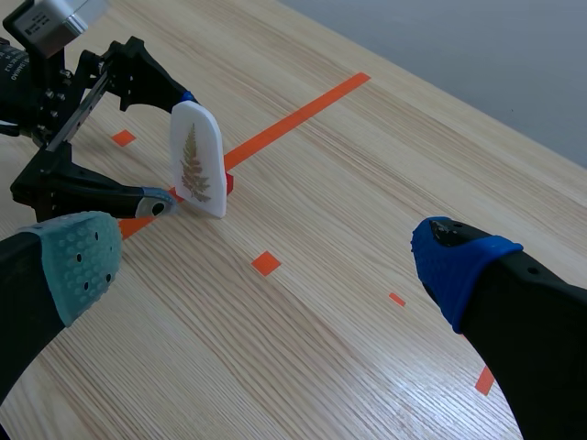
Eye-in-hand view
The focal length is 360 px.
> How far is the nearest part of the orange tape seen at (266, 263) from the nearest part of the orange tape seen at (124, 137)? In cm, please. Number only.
19.6
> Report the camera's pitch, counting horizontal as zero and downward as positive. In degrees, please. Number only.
54
